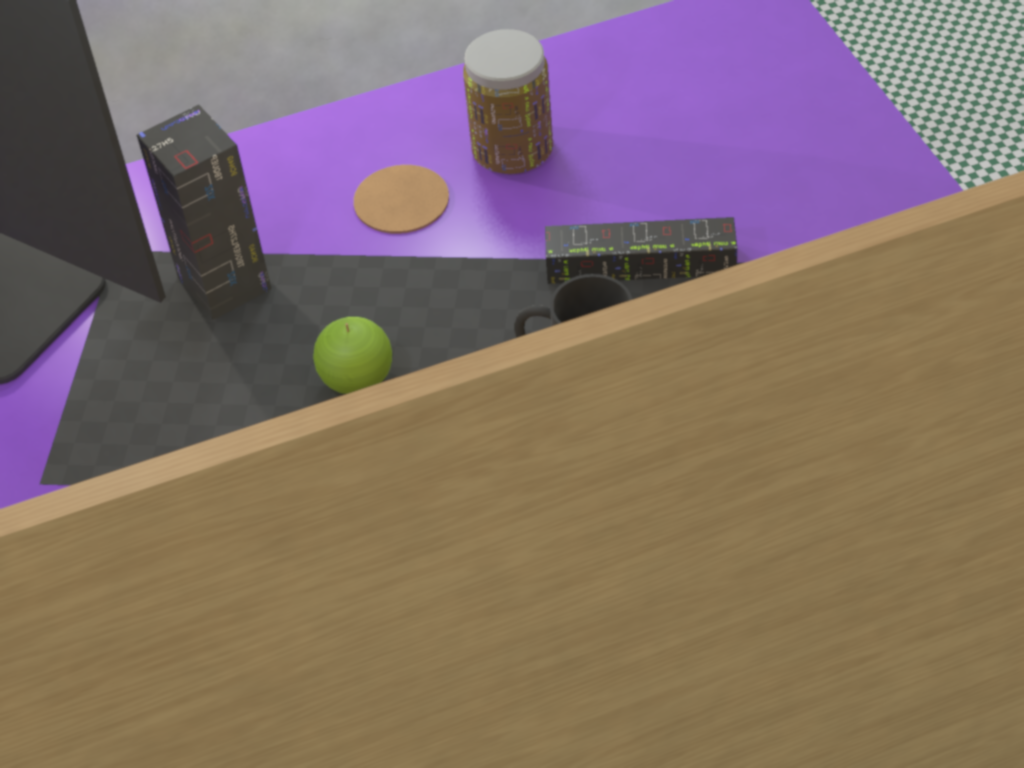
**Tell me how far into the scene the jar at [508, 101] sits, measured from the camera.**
approx. 1.86 m

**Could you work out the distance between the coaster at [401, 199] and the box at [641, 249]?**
approx. 0.27 m

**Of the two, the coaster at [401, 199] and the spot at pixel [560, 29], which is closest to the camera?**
the coaster at [401, 199]

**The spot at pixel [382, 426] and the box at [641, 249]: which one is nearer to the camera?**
the spot at pixel [382, 426]

